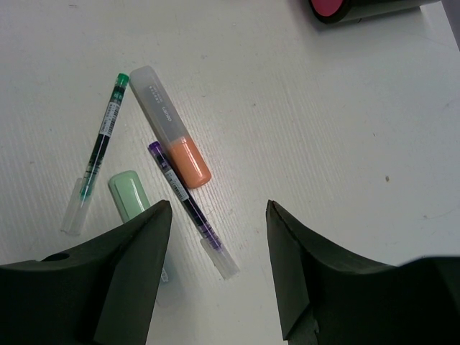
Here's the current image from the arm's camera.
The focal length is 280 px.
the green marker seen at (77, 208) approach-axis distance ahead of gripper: 4.0 cm.
